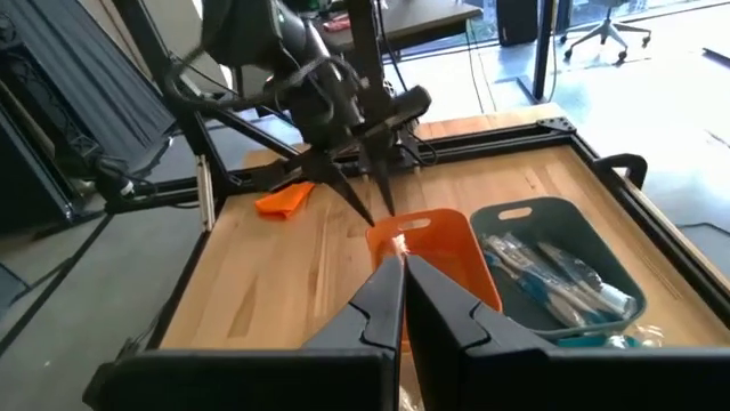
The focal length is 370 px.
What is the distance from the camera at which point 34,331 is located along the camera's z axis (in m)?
1.73

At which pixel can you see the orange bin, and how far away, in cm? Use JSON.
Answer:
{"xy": [453, 262], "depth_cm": 55.0}

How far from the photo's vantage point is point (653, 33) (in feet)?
10.54

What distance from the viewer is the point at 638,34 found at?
3201 millimetres

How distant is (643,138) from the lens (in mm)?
2124

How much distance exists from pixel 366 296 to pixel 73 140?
878mm

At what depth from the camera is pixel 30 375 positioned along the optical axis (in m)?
1.54

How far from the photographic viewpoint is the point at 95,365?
152.3cm

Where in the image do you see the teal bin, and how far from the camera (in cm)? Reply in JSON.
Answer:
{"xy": [560, 208], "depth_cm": 51.3}

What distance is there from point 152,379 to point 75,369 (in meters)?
2.04

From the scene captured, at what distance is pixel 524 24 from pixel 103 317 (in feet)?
12.39

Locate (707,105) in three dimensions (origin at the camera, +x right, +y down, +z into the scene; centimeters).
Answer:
(207.6, -61.7, 226.3)

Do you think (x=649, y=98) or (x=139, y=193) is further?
(x=649, y=98)

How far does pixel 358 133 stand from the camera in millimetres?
365

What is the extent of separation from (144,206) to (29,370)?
1.39m

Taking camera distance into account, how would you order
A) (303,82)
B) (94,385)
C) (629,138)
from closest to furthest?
(303,82) < (94,385) < (629,138)

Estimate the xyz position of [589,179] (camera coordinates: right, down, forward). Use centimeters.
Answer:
(38.4, -4.5, 65.0)

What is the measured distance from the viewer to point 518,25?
3340 mm

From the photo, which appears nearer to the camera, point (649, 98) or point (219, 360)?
point (219, 360)
